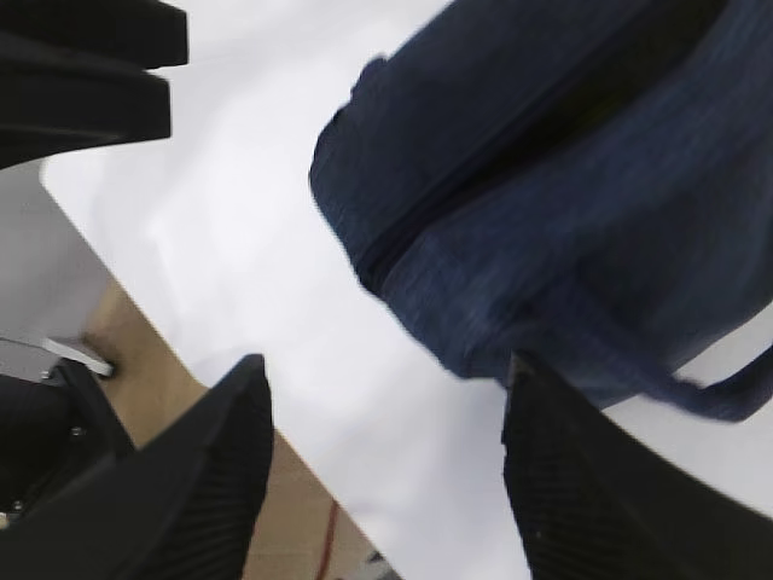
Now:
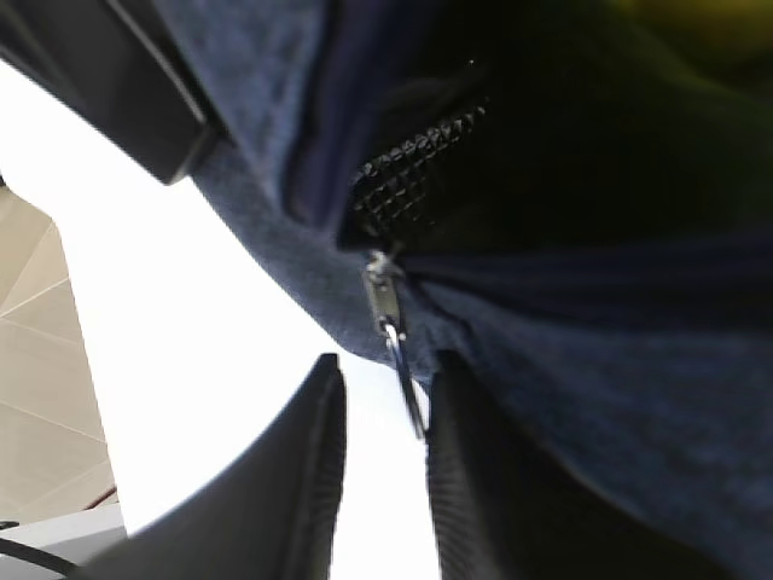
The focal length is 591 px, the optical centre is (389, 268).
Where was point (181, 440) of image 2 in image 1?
[382, 491]
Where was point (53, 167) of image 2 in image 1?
[220, 358]
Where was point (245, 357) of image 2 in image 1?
[396, 426]
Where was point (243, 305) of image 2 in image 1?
[380, 396]
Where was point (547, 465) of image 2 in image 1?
on the gripper
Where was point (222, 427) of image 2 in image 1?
[402, 473]
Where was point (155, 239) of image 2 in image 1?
[307, 378]
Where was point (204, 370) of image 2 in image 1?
[375, 445]
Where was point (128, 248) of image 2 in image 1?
[293, 390]
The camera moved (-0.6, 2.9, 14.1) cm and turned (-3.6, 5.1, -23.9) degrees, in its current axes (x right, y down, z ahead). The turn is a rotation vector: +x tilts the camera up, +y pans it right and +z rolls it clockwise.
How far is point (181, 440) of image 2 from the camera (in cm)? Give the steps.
Match in image 1: (382, 491)
Lens distortion: small
With the camera's turn undone = (382, 491) rotated by (3.6, -5.1, 23.9) degrees = (250, 420)
Shift in x = 250 - 181 = 69 px
Pixels from centre = 250 - 389 = -139 px
Depth = (focal length * move right - pixels from centre * move ahead) / shift = (591 * (-0.6) - (-139) * 14.1) / 69 = (-354.6 - (-1959.9)) / 69 = 1605.3 / 69 = 23.3 cm
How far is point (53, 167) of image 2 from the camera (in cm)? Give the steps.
Match in image 1: (220, 358)
Lens distortion: small
With the camera's turn undone = (220, 358) rotated by (3.6, -5.1, 23.9) degrees = (148, 235)
Shift in x = 148 - 53 = 95 px
Pixels from centre = 148 - 389 = -241 px
Depth = (focal length * move right - pixels from centre * move ahead) / shift = (591 * (-0.6) - (-241) * 14.1) / 95 = (-354.6 - (-3398.1)) / 95 = 3043.5 / 95 = 32.0 cm
